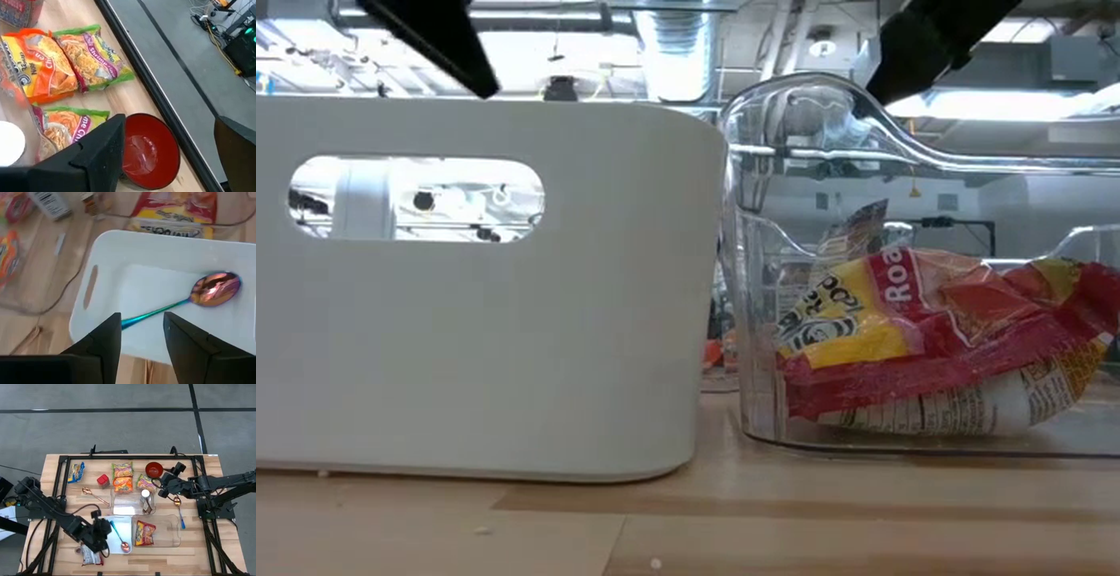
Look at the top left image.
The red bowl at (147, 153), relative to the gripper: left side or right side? For the red bowl at (147, 153), it's left.
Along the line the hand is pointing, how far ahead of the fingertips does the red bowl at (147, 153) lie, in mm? 200 mm more.
